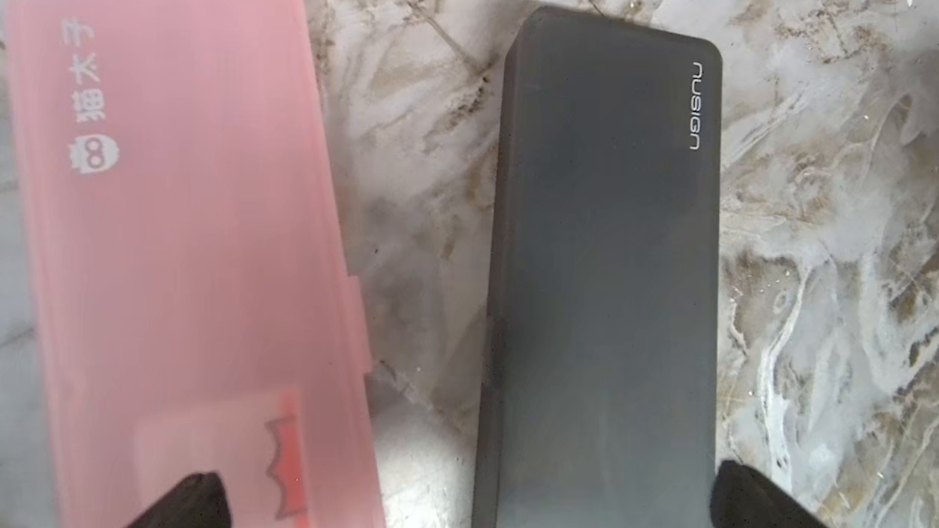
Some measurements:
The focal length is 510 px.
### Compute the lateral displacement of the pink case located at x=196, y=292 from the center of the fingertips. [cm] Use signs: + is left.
7.0

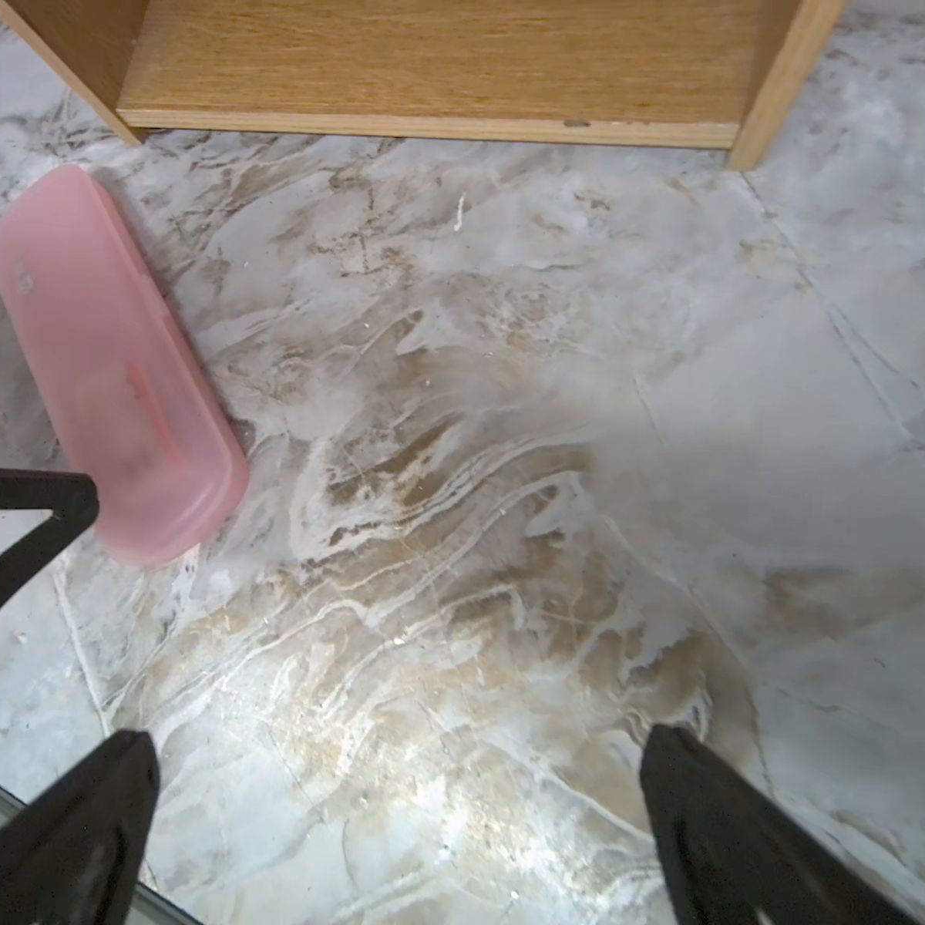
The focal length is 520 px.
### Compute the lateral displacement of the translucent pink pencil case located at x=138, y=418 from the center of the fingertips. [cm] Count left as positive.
12.9

